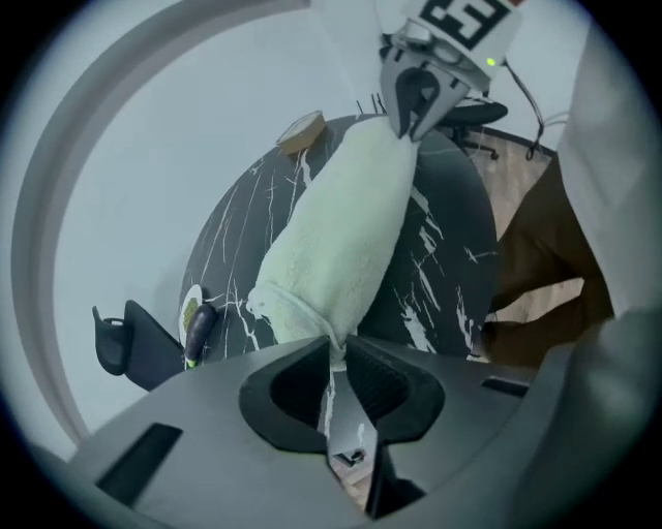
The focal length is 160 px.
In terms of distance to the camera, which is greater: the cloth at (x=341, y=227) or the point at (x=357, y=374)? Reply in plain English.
The cloth at (x=341, y=227), it's more distant.
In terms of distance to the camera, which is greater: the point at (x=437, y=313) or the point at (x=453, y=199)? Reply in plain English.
The point at (x=453, y=199), it's more distant.
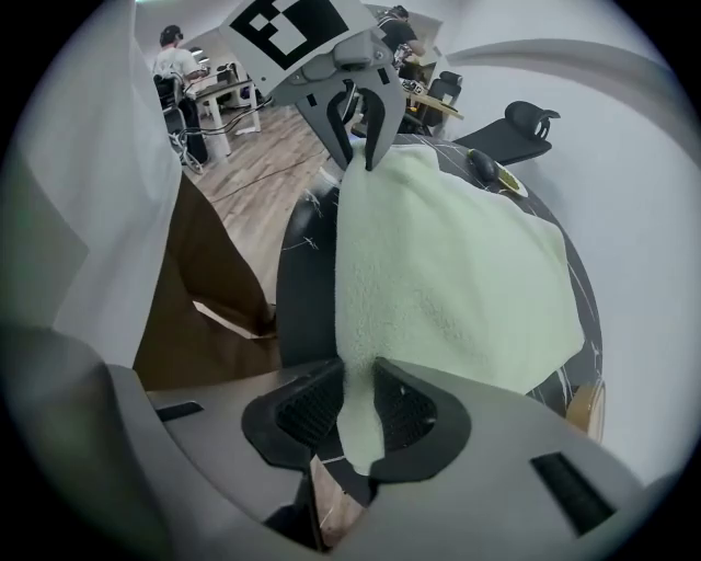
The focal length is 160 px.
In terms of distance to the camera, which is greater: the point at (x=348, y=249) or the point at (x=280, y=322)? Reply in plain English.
The point at (x=348, y=249), it's more distant.
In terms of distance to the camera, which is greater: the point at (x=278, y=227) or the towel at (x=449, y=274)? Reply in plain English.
The point at (x=278, y=227), it's more distant.
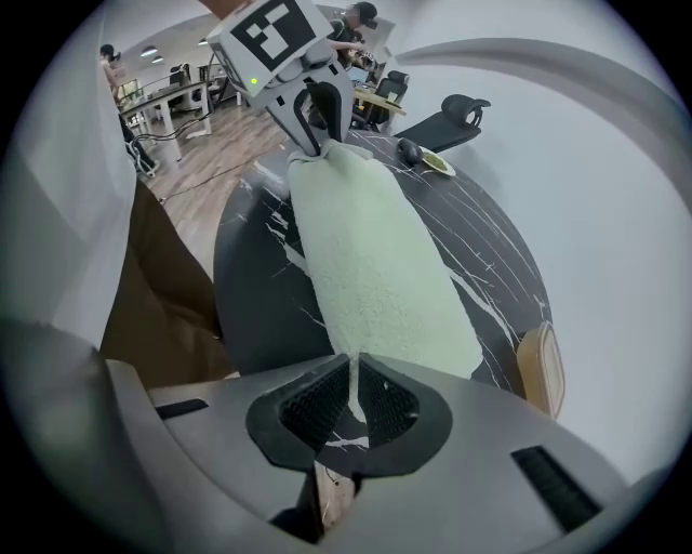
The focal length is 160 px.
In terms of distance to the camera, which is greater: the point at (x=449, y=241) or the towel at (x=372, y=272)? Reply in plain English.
The point at (x=449, y=241), it's more distant.
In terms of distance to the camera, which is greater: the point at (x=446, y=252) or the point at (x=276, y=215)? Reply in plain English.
The point at (x=446, y=252), it's more distant.
